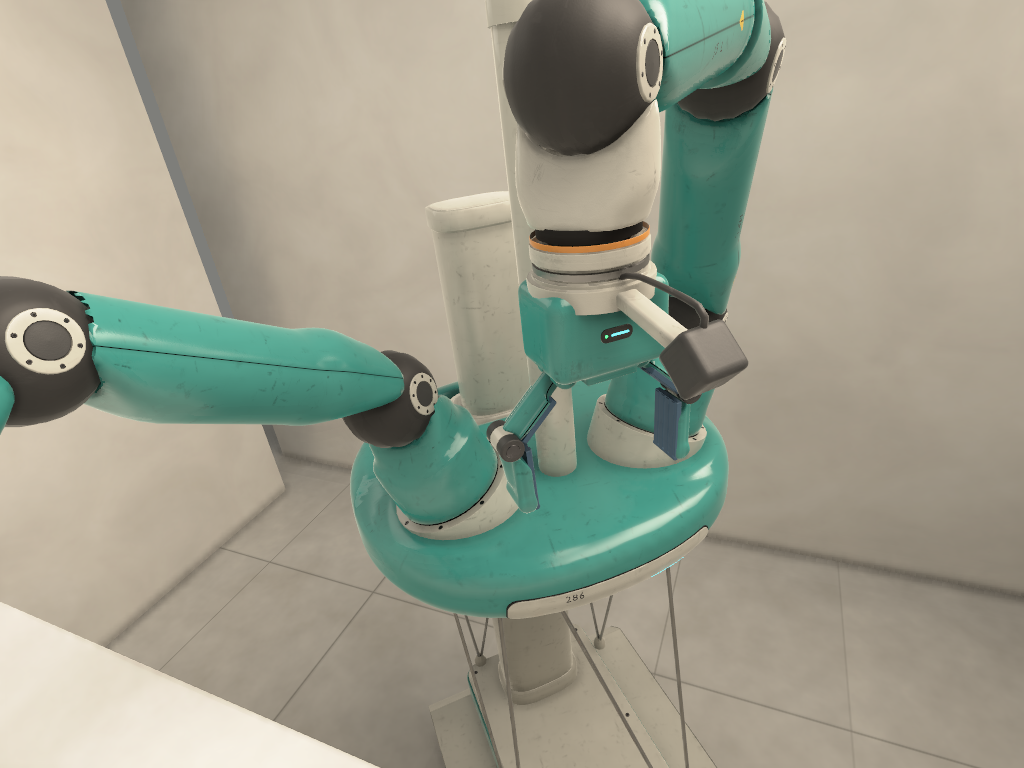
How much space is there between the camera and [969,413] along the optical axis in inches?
55.82

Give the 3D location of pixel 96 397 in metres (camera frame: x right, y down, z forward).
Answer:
(-0.287, 0.009, 0.396)

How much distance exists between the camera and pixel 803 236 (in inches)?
54.31

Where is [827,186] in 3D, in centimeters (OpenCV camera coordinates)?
(72.1, -45.1, 131.2)

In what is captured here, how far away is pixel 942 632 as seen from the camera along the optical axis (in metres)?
1.515

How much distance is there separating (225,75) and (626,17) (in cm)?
201.4

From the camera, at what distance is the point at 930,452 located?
1.499 m

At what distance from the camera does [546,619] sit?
1.156 m

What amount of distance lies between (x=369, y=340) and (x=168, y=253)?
0.688m

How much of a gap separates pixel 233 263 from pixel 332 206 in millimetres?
577

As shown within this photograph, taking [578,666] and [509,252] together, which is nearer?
[509,252]

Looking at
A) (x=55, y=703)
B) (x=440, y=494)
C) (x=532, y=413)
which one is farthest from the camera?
(x=55, y=703)

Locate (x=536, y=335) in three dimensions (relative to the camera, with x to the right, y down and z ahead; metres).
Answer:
(0.013, -0.026, 0.312)

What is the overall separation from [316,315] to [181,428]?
0.598m

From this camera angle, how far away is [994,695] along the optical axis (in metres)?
1.359

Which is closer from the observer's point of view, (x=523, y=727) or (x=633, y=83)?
(x=633, y=83)

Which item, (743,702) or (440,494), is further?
(743,702)

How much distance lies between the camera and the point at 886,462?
61.29 inches

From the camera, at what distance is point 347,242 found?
1928mm

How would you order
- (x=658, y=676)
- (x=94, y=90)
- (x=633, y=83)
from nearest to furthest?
(x=633, y=83)
(x=658, y=676)
(x=94, y=90)

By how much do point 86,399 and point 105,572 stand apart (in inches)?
70.02

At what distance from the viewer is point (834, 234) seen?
1.352m

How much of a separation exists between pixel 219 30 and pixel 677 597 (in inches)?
86.47
